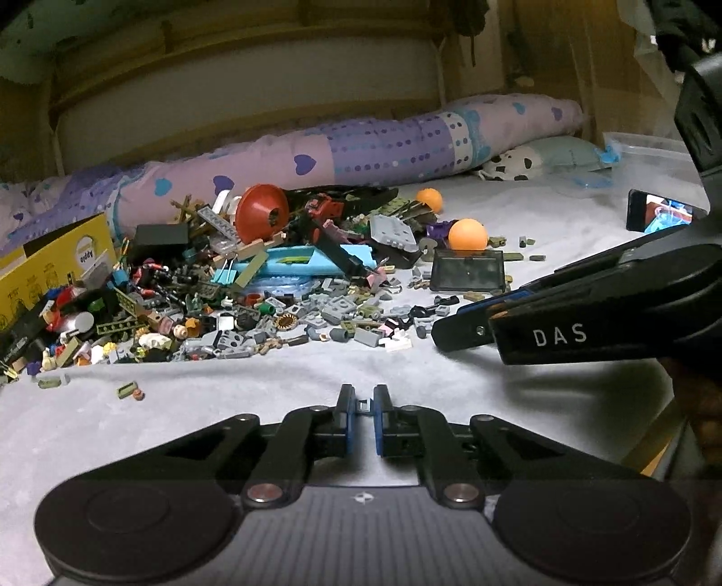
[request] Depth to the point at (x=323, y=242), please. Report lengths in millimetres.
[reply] It's roughly 294 millimetres from the lens.
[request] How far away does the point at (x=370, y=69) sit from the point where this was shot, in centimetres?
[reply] 127.0 centimetres from the camera.
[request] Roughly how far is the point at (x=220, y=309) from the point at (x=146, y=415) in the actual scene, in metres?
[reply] 0.146 metres
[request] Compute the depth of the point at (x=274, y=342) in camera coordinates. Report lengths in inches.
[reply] Approximately 8.6 inches.
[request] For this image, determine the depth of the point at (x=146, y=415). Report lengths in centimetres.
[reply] Roughly 16.3 centimetres from the viewpoint.
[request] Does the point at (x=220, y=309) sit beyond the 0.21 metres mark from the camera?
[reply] yes
